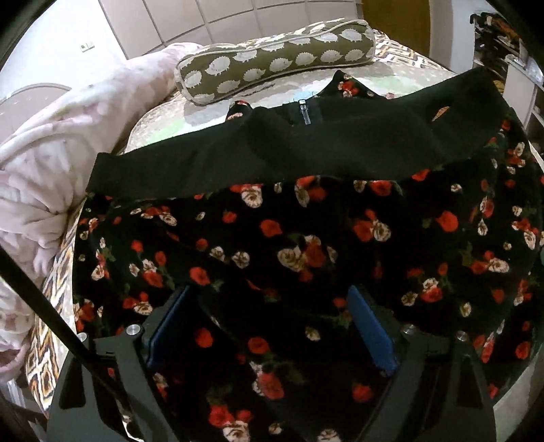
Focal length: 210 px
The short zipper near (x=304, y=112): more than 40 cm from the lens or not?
No
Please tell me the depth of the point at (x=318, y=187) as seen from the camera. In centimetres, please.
About 11 cm
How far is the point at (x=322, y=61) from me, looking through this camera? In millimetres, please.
About 291 mm
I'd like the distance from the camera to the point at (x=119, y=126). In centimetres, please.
About 35 cm
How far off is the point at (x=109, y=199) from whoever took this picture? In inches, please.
About 6 in
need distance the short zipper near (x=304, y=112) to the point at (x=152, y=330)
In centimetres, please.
About 20 cm
